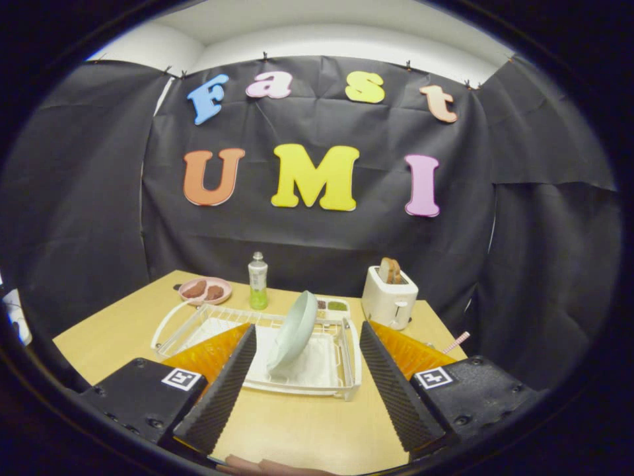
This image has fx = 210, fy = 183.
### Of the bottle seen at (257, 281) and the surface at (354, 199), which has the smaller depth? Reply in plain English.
Of the bottle seen at (257, 281) and the surface at (354, 199), the one in front from the camera's view is the bottle seen at (257, 281).

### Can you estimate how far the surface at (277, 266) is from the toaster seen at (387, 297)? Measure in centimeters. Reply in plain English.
The surface at (277, 266) lies at a distance from the toaster seen at (387, 297) of about 51.2 cm.

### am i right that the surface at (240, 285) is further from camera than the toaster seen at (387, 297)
yes

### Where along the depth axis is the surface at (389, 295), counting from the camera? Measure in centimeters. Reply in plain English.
The camera is separated from the surface at (389, 295) by 55.1 cm.

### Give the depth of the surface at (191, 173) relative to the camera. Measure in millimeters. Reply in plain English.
Measured from the camera, the surface at (191, 173) is 825 mm away.

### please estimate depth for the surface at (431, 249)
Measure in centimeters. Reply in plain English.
Looking through the camera, the surface at (431, 249) is about 87.2 cm away.

